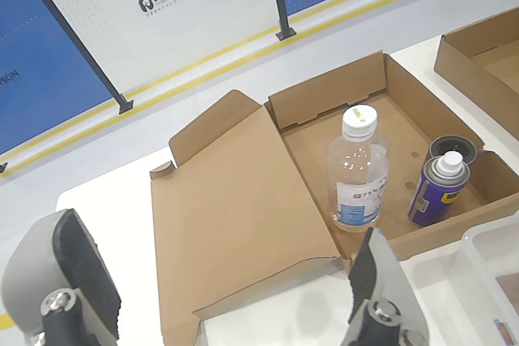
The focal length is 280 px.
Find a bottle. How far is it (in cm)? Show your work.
Position in the image: (357, 161)
Edges: (327, 170), (388, 166)
Apparent size = sqrt((388 - 327)**2 + (170 - 166)**2) = 61 px
True size ~ 6.1 cm
Depth = focal length * true size / apparent size = 280 * 6.1 / 61 = 28.0 cm
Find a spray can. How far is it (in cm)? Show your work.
Position in the image: (445, 174)
Edges: (420, 177), (454, 200)
Apparent size = sqrt((454 - 420)**2 + (200 - 177)**2) = 41 px
True size ~ 4.4 cm
Depth = focal length * true size / apparent size = 280 * 4.4 / 41 = 30.0 cm
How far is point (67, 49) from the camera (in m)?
2.030
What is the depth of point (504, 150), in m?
0.373
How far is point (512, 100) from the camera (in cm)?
35.0
